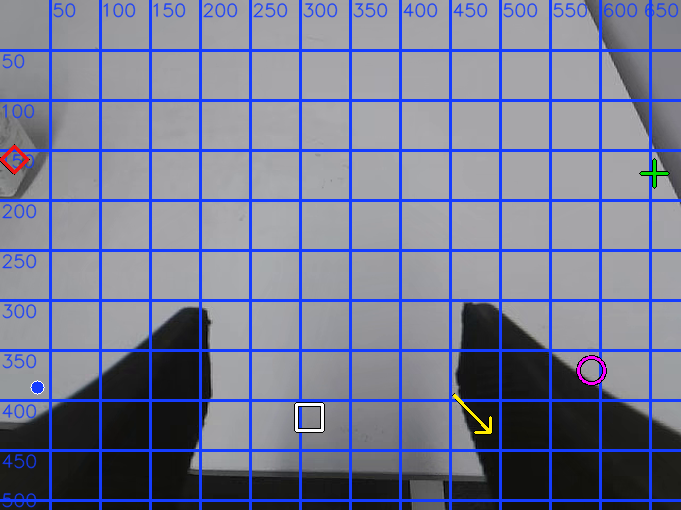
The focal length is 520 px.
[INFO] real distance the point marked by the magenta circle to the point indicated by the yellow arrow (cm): 30.0
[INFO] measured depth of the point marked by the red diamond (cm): 41.7
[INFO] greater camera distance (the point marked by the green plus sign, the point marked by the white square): point marked by the green plus sign
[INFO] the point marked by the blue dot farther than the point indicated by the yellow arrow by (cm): 23.6
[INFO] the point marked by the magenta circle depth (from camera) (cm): 36.3
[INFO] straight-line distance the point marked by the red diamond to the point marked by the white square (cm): 30.7
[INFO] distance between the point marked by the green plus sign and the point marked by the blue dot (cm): 52.0
